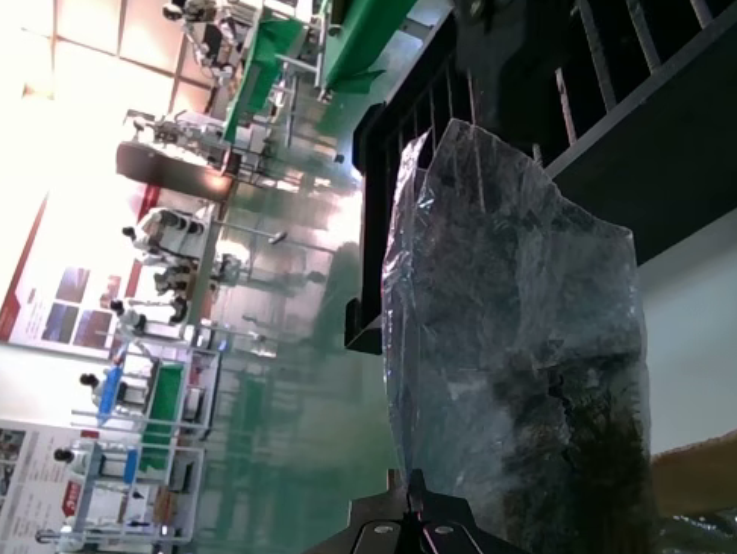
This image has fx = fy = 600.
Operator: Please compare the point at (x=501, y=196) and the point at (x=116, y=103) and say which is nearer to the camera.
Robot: The point at (x=501, y=196) is nearer the lens.
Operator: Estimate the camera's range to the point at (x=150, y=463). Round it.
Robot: Close to 20 feet.
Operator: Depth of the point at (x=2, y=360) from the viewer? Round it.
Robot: It's roughly 22 feet from the lens.
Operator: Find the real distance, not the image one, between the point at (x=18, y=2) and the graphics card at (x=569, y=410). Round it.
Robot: About 27 feet.
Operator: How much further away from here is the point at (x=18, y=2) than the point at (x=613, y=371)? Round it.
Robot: Something like 21 feet.
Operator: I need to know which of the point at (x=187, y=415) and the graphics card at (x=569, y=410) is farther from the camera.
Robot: the point at (x=187, y=415)
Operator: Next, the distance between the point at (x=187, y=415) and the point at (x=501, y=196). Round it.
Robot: Roughly 22 feet in a straight line.
